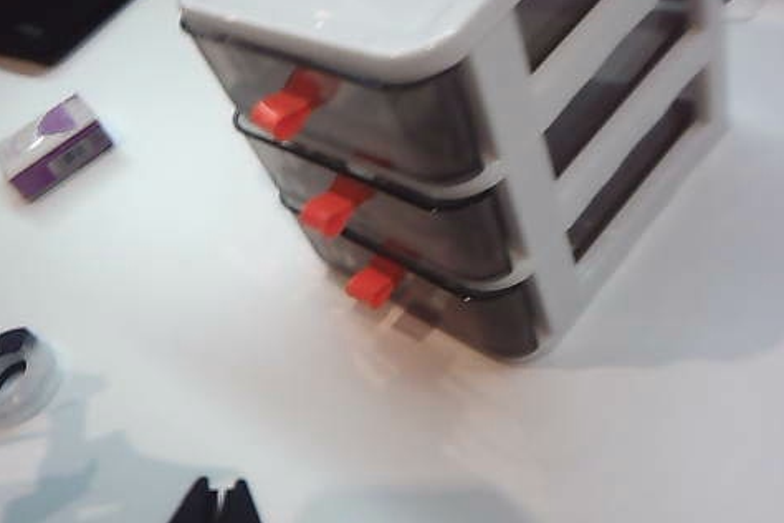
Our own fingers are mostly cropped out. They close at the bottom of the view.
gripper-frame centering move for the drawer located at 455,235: 0.062m right, 0.061m down
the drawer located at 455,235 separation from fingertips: 0.181m
